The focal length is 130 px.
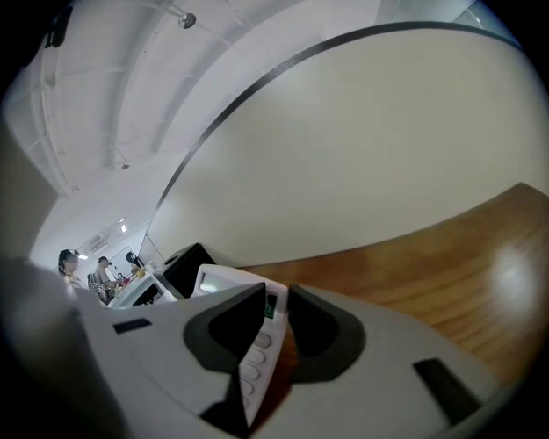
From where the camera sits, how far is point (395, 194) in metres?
0.122

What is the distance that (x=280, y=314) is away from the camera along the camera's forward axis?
0.103 meters

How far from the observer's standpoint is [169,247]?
45.7cm

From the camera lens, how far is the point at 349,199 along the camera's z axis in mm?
148

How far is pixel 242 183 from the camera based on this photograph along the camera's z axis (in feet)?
0.635

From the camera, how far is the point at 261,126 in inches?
5.67

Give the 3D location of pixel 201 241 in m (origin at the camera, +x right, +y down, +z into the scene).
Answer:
(-0.191, 0.059, 0.321)

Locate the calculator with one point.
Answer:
(224, 282)

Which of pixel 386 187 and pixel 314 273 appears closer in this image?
pixel 386 187

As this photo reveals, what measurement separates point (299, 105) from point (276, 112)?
1.10 inches

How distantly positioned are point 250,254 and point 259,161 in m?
0.179

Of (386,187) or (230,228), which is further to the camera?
(230,228)

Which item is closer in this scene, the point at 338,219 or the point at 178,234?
the point at 338,219

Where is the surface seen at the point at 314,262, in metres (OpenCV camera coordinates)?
(0.063, 0.068, 0.197)

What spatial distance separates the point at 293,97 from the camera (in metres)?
0.115

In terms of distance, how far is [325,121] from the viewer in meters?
0.118

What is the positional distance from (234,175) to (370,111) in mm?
192

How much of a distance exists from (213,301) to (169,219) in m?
0.404
